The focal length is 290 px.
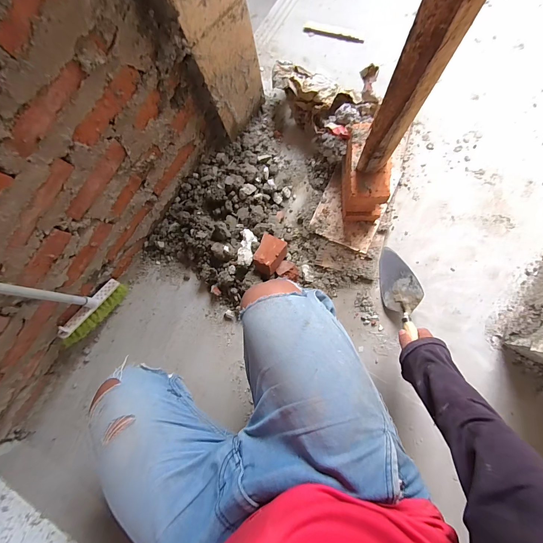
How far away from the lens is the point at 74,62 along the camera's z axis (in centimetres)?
40.0

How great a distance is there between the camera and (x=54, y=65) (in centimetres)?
38.2

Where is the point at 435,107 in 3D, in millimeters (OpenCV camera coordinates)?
(437, -437, 754)

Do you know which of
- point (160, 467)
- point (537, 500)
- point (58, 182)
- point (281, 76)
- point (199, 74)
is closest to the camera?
point (537, 500)

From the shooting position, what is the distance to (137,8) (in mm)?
431

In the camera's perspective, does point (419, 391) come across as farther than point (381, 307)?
No

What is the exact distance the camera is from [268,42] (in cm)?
82.7

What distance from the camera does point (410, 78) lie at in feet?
1.077

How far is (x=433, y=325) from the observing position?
0.663 meters

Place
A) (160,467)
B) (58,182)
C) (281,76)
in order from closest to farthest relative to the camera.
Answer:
1. (160,467)
2. (58,182)
3. (281,76)

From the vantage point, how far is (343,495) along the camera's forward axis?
0.331 m

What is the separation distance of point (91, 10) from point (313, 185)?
1.693 feet

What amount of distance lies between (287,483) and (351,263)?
1.563 ft

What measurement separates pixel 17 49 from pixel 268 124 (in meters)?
0.541

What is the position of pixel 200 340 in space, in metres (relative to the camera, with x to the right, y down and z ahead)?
(-0.178, 0.174, 0.724)

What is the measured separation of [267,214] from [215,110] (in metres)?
0.262

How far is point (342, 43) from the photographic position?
807mm

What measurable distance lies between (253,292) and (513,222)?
681mm

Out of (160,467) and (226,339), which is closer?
(160,467)

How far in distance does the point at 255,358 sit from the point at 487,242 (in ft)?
2.103

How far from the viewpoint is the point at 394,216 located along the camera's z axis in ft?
2.349

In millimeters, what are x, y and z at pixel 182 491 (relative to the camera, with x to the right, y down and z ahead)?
(-119, 295, 388)

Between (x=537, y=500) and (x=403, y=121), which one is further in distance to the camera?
(x=403, y=121)
